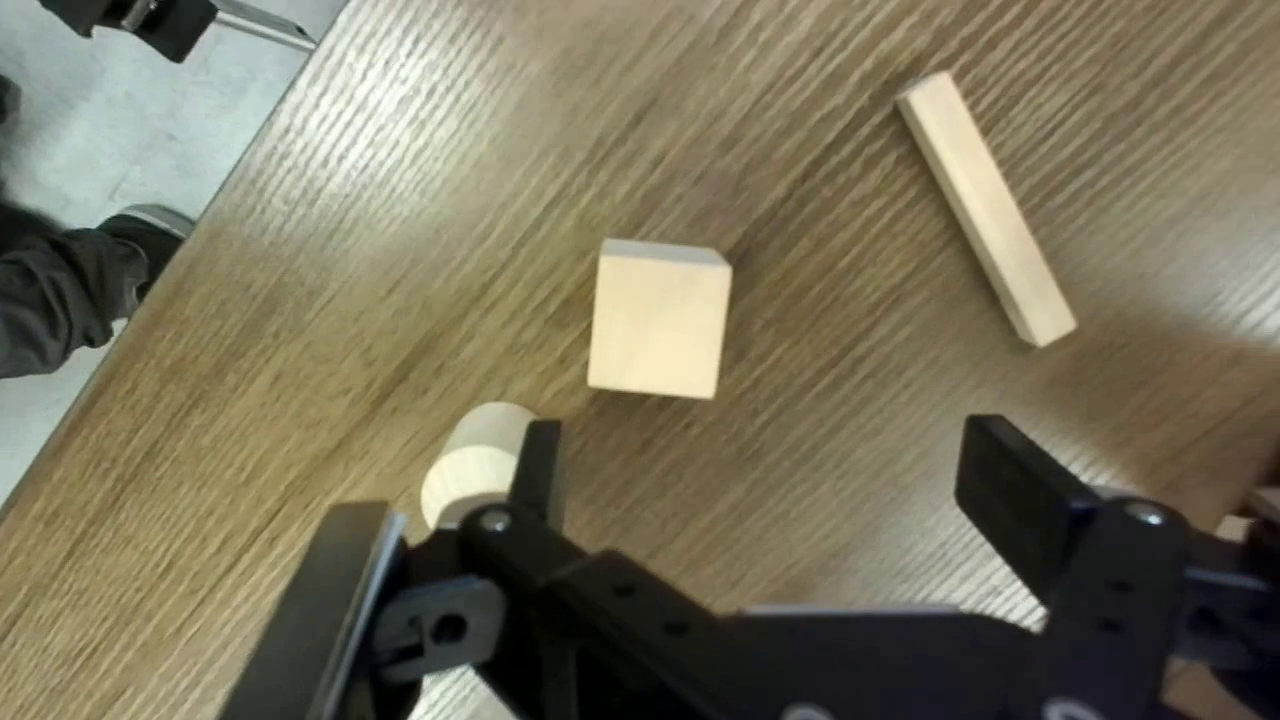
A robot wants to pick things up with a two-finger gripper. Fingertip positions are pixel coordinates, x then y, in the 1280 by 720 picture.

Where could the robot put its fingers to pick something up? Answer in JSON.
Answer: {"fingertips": [[918, 248], [1043, 173]]}

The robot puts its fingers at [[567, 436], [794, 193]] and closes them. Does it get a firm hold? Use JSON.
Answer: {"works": true}

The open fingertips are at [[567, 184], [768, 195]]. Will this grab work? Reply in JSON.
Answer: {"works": false, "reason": "slips"}

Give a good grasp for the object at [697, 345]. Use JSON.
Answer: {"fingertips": [[555, 294], [760, 317]]}

